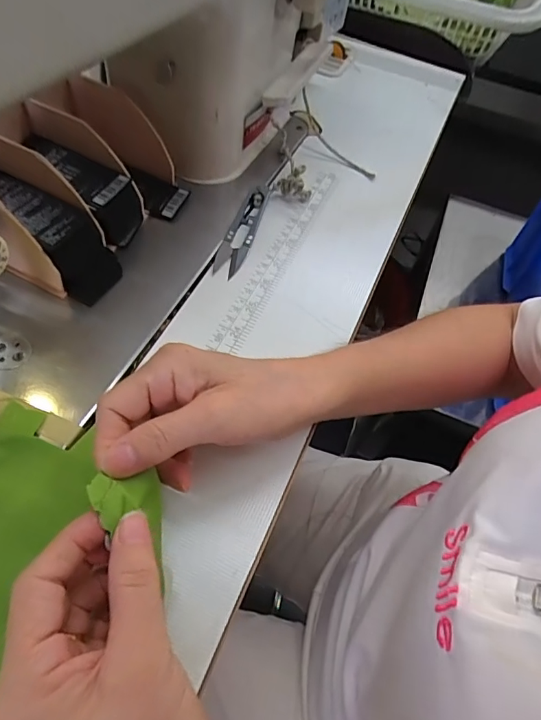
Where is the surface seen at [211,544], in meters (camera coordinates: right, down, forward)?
(-0.032, 0.100, 0.256)

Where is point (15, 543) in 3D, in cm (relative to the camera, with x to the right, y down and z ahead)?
(-12.9, 9.2, 23.6)

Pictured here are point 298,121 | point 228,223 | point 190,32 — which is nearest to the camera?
point 190,32

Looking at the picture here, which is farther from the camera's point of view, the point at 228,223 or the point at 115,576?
the point at 228,223

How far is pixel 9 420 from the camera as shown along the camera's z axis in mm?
272

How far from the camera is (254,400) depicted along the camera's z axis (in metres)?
0.224

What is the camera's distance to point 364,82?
54.9 cm

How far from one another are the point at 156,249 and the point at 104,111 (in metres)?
0.115

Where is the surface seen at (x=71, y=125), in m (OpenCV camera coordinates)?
(-0.142, -0.167, 0.335)

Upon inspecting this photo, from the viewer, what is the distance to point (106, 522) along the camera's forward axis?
0.194 m

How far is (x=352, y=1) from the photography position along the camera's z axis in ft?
1.902

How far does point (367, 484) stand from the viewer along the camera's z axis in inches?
17.95

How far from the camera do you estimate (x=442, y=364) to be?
0.309 metres

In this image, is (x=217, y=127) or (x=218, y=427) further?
(x=217, y=127)

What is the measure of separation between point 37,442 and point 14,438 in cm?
1.3

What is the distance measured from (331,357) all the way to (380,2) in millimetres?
540

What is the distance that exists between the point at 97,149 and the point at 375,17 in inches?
18.25

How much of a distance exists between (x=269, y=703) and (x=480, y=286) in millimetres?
673

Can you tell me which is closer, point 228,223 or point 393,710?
point 393,710

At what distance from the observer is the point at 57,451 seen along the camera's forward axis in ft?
0.879

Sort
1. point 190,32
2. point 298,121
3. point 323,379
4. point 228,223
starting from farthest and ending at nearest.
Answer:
point 298,121, point 228,223, point 190,32, point 323,379

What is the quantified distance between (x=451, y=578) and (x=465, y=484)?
53mm

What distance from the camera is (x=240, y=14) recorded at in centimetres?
33.4
